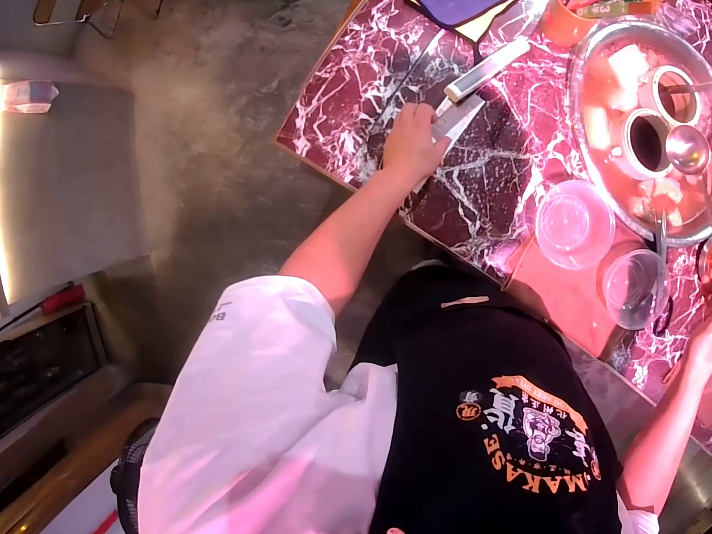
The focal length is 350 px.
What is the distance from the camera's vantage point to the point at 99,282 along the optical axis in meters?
1.964

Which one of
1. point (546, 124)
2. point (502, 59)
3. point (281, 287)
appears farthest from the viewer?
point (546, 124)

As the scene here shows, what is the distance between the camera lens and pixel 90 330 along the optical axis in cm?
192.1

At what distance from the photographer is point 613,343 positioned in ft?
1.661

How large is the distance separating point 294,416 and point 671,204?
73.7 centimetres

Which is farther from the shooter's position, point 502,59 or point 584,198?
point 584,198

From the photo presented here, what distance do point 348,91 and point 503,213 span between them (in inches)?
13.20

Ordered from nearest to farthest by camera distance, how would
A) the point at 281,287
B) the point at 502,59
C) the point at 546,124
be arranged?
the point at 281,287 < the point at 502,59 < the point at 546,124

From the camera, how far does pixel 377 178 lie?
464mm

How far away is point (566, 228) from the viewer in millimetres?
501

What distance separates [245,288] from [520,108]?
0.496m

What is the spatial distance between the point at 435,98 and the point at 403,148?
141 mm

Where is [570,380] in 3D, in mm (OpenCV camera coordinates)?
(239, 126, 324)

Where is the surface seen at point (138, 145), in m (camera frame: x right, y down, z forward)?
(-1.219, -0.686, 1.593)

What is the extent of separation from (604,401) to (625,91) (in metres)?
1.394

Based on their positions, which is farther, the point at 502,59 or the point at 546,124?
the point at 546,124

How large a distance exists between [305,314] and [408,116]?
0.333 meters

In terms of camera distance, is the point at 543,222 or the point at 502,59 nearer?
the point at 502,59

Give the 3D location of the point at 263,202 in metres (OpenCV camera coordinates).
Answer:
(-0.407, -0.287, 1.491)

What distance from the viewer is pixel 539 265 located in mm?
535

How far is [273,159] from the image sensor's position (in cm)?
144.3

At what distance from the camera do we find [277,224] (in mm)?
1501

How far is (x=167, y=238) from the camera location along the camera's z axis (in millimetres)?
1651
